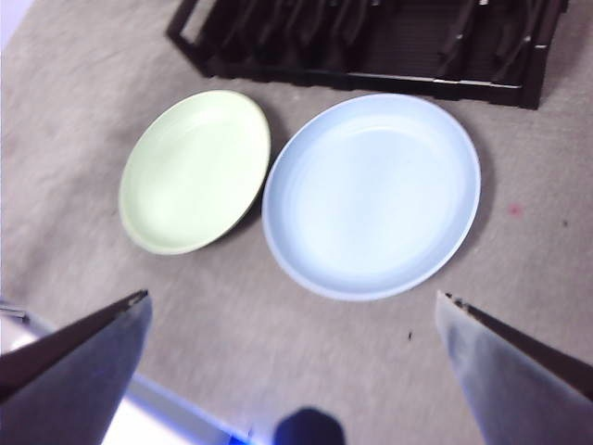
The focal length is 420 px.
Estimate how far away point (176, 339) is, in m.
0.432
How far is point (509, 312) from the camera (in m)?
0.320
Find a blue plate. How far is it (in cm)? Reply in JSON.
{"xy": [372, 195], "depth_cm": 39.9}
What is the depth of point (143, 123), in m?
0.572
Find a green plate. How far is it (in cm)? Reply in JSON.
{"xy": [195, 171], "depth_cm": 49.8}
